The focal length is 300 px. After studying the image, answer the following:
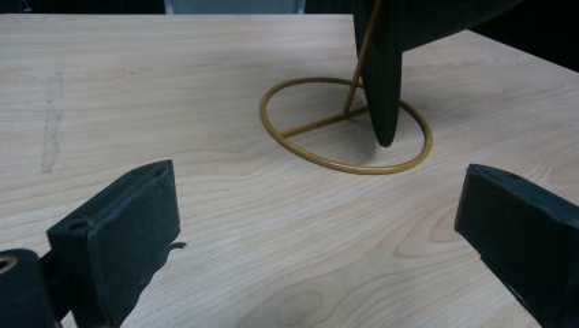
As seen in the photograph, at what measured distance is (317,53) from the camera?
0.408m

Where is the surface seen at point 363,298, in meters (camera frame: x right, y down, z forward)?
(0.037, 0.067, 0.148)

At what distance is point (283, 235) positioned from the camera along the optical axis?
0.171m

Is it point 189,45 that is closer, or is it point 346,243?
point 346,243

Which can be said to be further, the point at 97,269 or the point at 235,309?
the point at 235,309

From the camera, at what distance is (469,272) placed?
166mm

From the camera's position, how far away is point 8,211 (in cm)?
16.2

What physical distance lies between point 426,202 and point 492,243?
136 mm

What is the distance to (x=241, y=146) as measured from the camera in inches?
9.03

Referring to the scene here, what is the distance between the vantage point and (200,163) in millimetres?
209

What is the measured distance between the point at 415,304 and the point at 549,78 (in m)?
0.497

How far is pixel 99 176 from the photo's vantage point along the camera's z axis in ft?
0.619

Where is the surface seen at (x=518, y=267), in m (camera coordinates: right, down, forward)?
(0.054, 0.024, 0.069)

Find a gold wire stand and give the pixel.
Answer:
(344, 126)

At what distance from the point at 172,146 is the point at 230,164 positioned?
0.153ft

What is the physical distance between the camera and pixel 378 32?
20.2 centimetres

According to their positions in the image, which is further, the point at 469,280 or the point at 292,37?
the point at 292,37

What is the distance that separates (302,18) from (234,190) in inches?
17.85
